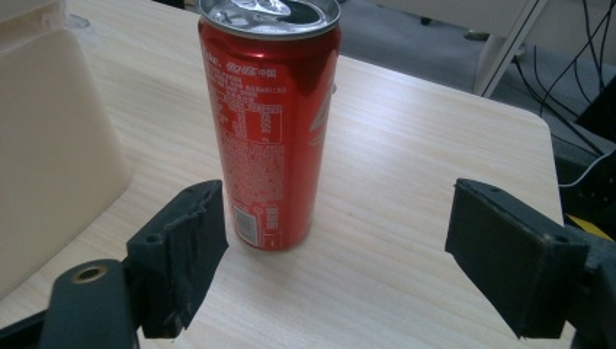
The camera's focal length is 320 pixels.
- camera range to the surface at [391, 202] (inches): 10
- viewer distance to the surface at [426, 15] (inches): 53
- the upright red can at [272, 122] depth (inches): 5
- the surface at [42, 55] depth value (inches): 6
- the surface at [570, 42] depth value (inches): 49
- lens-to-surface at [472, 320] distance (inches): 8
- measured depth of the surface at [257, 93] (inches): 5
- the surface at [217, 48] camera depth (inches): 5
